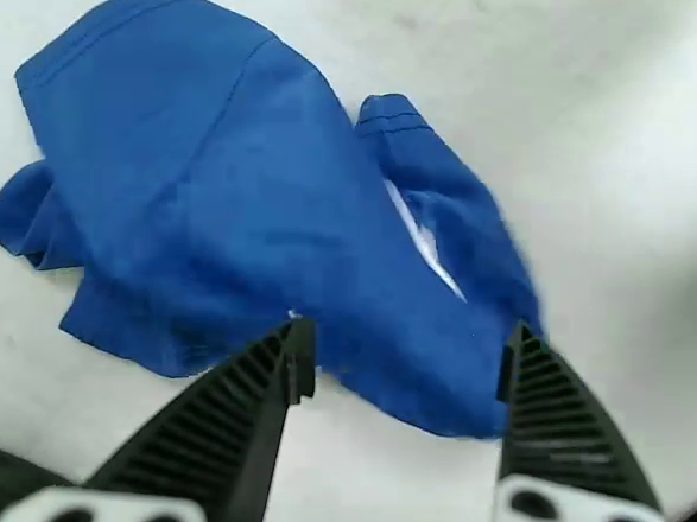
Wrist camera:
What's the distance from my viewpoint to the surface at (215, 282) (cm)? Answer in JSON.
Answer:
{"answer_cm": 25}
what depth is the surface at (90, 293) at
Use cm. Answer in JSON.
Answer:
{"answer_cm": 27}
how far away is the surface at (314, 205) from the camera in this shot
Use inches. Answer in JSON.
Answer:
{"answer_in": 9}
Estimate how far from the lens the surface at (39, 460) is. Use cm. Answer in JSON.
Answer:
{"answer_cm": 30}
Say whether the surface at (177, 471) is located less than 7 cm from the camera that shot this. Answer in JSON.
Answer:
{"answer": false}
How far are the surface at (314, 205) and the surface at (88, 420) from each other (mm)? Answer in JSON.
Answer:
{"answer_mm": 175}
